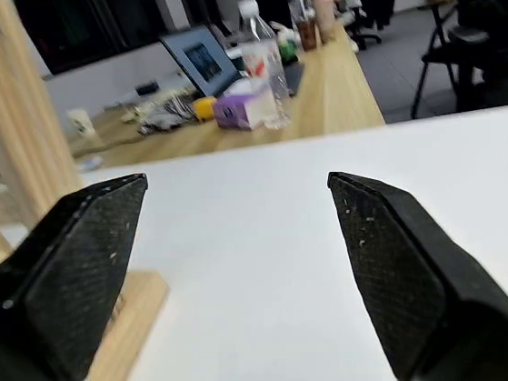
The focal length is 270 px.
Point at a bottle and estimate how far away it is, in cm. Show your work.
Pixel: (259, 46)
Opposite edges: (246, 68), (280, 60)
Apparent size = sqrt((280 - 246)**2 + (68 - 60)**2) = 35 px
Real size ~ 6.9 cm
Depth = focal length * real size / apparent size = 270 * 6.9 / 35 = 53.2 cm
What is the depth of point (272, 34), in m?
0.514
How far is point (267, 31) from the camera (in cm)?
50.9
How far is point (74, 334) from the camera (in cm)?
6.0
